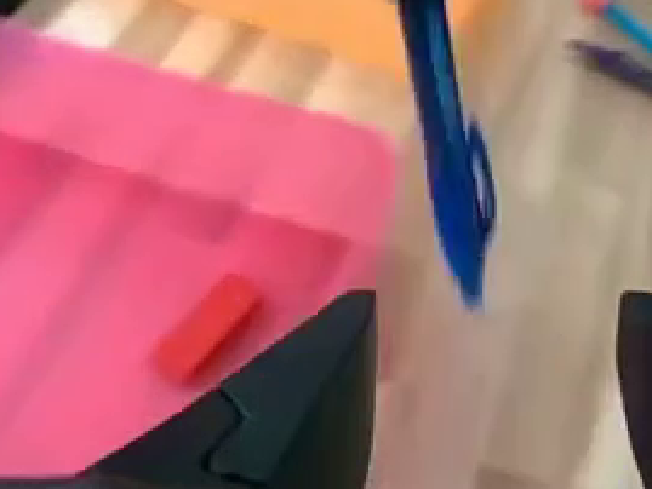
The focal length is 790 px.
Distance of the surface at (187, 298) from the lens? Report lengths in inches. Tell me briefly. Looking through the camera, the surface at (187, 298) is about 13.8 inches away.
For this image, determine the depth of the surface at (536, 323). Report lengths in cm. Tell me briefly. In this image, the depth of the surface at (536, 323) is roughly 33.7 centimetres.
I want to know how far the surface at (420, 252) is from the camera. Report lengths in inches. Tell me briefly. The depth of the surface at (420, 252) is 14.2 inches.
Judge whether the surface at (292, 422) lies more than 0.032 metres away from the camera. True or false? True
